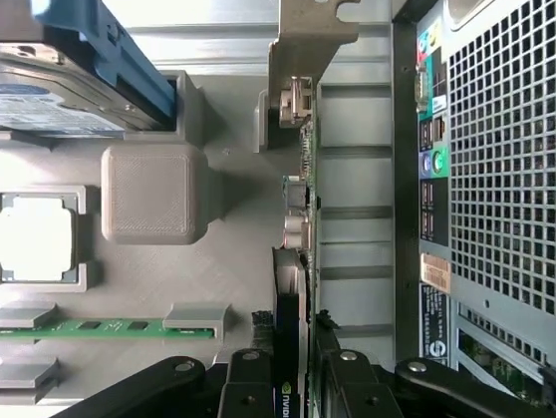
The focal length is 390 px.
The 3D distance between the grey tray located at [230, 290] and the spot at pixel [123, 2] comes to 20 cm.
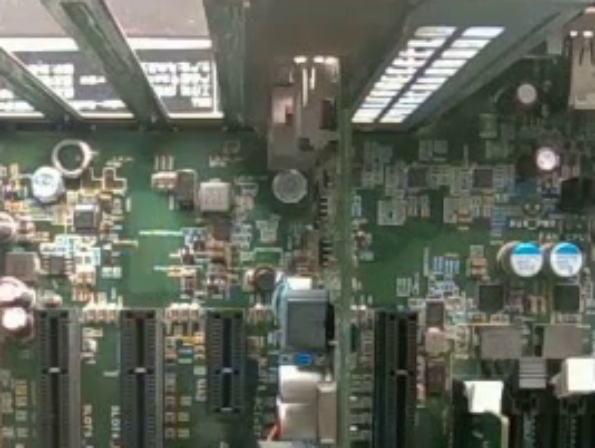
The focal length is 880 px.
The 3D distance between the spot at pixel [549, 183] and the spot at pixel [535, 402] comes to 5 cm.
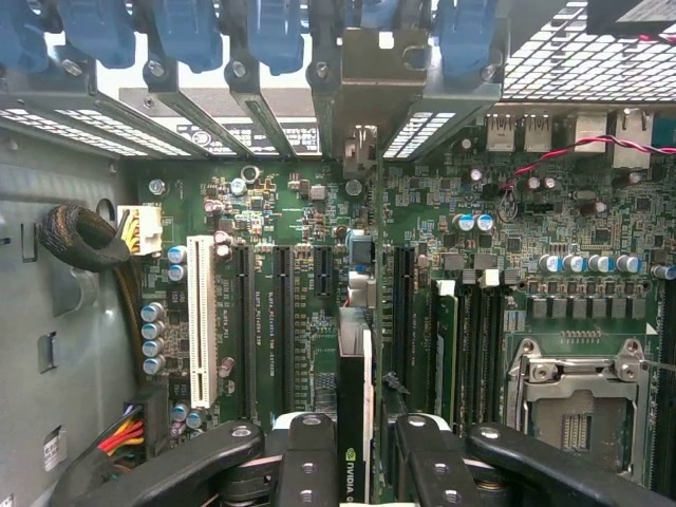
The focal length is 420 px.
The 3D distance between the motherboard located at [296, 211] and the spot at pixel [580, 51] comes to 14 cm.
